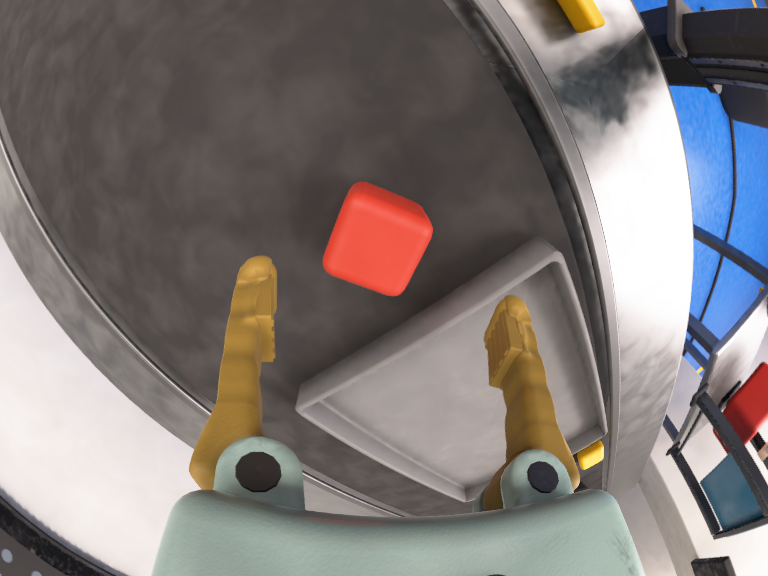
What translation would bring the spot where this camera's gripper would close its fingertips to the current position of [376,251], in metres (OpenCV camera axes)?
(-0.007, -0.029, 0.047)

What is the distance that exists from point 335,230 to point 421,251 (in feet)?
0.182

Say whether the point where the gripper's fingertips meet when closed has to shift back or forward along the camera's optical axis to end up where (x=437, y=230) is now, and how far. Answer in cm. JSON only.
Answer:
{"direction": "forward", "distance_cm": 10.3}

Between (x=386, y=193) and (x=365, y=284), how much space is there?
6.5 centimetres

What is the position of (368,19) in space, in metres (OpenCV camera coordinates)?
(-0.011, -0.195, 0.154)

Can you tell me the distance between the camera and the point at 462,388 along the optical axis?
32.2 centimetres

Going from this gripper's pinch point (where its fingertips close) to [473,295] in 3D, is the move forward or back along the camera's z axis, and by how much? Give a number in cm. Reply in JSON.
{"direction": "forward", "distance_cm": 10.3}

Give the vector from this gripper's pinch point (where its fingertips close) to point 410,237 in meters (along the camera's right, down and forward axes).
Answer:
(0.014, -0.037, 0.043)

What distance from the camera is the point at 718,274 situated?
122.8cm

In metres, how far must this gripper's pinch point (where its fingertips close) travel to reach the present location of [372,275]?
0.057

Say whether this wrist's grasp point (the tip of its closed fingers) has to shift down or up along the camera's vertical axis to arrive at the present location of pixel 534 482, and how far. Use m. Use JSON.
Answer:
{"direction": "down", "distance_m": 0.039}

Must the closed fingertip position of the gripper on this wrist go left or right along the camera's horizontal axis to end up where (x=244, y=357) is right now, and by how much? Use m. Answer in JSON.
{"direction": "left", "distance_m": 0.042}

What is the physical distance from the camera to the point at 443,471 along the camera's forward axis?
1.419 ft

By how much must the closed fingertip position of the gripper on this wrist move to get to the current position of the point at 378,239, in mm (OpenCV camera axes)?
(-5, -36, 43)

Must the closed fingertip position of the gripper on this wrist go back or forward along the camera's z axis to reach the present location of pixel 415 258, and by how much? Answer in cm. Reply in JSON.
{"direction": "forward", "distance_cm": 5.1}

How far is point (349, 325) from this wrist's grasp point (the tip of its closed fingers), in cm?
15.4

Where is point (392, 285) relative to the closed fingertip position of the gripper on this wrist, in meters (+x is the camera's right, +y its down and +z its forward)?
(0.004, -0.008, 0.059)

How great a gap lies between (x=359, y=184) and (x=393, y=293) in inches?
3.09

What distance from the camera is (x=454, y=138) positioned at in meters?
0.202

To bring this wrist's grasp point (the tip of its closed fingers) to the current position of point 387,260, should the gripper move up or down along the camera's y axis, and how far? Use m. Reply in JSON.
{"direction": "up", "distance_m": 0.024}
